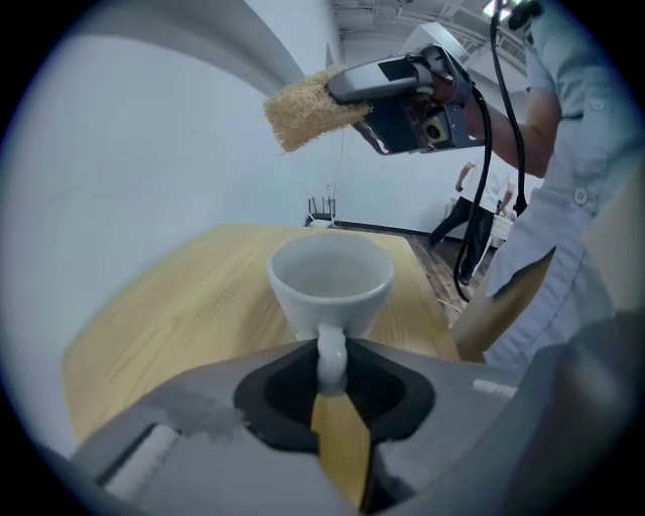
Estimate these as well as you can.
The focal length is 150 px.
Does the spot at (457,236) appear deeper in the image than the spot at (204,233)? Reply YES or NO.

YES

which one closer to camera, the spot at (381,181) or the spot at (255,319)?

The spot at (255,319)

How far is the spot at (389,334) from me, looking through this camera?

15.2cm

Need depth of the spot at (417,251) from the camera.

162.7cm

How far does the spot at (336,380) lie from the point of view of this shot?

8.0cm

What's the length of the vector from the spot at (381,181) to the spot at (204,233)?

208.7cm

